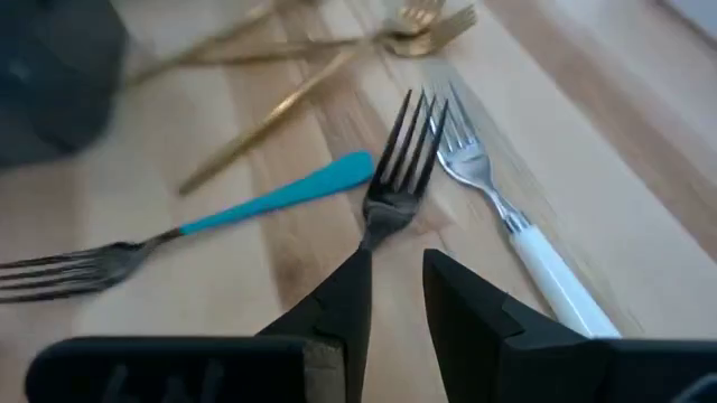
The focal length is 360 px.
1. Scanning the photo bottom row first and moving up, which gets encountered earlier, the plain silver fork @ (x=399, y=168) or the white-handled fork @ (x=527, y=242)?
the white-handled fork
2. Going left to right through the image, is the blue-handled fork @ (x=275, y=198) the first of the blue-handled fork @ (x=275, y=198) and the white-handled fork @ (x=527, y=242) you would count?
yes
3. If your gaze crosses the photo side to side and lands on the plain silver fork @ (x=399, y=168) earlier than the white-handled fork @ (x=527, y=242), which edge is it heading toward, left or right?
right
